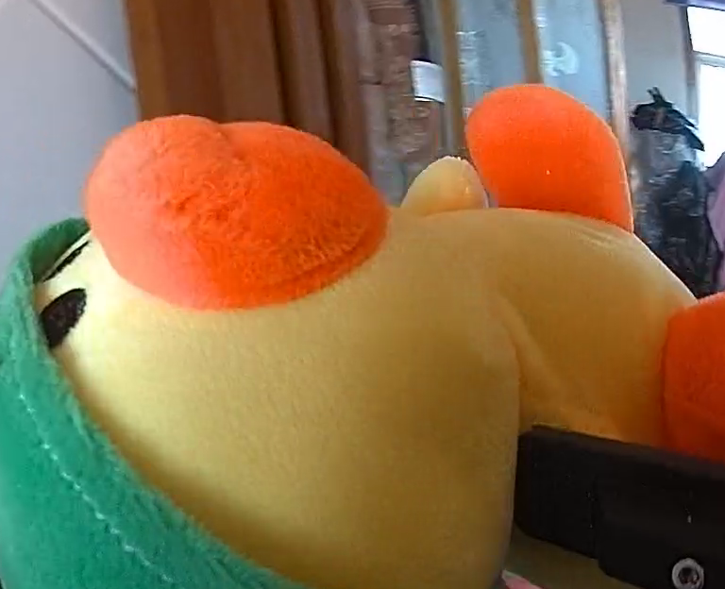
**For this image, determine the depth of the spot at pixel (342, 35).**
101.1 cm

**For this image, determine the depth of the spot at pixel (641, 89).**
333.8 cm

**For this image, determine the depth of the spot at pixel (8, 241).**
62.8 cm

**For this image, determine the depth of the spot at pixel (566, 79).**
134.8 cm

